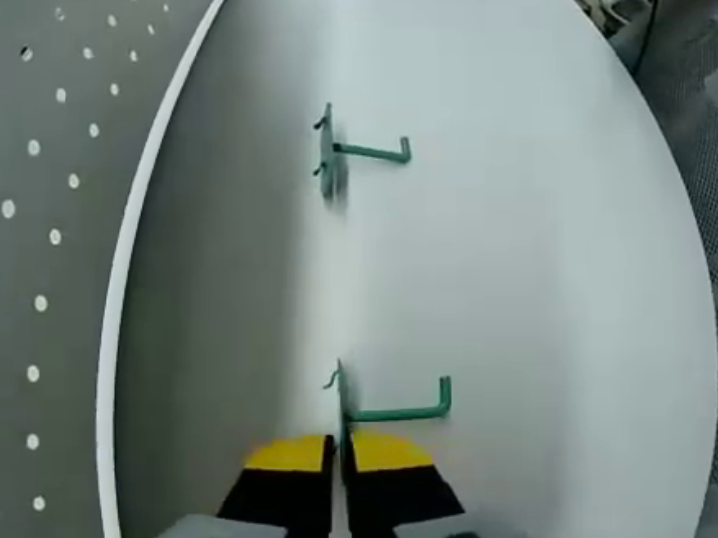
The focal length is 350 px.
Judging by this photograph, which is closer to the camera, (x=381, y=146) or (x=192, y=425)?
(x=192, y=425)

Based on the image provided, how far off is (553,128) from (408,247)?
12.2 centimetres

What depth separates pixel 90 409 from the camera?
0.346 ft

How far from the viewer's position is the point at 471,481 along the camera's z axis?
0.115 metres

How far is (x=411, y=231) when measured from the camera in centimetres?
14.6

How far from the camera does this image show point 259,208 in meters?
0.149

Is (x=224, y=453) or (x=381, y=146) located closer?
(x=224, y=453)

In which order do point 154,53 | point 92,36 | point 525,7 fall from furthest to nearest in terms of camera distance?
1. point 525,7
2. point 154,53
3. point 92,36

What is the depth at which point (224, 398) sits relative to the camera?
0.406ft

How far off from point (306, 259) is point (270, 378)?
51 millimetres

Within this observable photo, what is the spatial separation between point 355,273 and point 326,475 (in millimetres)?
82

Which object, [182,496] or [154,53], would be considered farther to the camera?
[154,53]

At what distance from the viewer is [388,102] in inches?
6.65

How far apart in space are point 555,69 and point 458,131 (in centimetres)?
11.6

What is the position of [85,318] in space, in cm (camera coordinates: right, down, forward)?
(-11.3, 2.1, 11.0)

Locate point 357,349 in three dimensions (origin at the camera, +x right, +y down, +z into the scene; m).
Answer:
(0.000, 0.031, 0.131)

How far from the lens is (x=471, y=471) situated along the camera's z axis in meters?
0.117

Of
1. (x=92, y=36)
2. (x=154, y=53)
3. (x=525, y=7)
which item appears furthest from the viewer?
(x=525, y=7)

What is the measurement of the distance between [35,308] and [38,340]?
12 mm

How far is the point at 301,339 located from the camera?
0.132 m

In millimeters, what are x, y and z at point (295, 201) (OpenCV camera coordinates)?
(-28, -30, 150)

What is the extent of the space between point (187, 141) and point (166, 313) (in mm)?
94

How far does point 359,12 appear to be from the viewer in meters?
0.199
